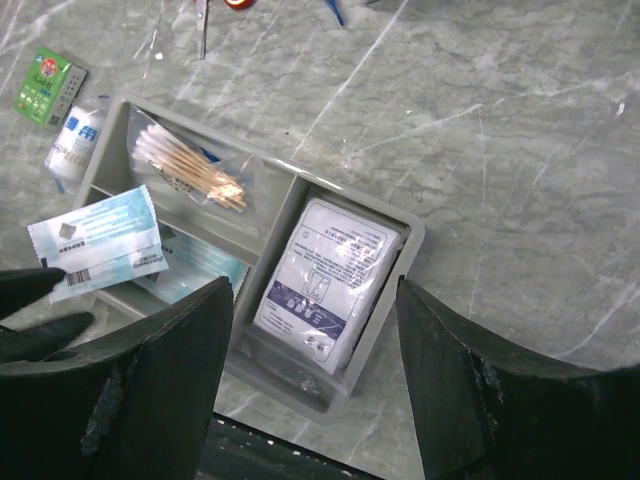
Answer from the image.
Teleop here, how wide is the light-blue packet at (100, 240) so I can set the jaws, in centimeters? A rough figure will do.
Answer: approx. 6 cm
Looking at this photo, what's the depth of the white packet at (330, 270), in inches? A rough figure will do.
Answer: approx. 10 in
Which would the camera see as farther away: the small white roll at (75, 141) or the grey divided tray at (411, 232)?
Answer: the small white roll
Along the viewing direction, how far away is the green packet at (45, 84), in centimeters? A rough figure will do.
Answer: approx. 31 cm
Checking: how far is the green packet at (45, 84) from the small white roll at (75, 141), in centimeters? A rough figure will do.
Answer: approx. 7 cm
